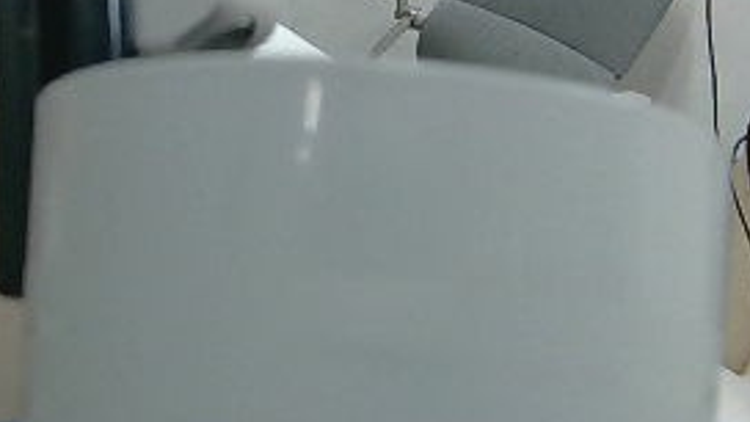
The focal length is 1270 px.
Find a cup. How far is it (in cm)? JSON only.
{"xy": [368, 420], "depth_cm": 10.6}
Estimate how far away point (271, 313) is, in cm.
10.8
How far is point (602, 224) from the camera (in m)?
0.11
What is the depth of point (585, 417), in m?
0.11
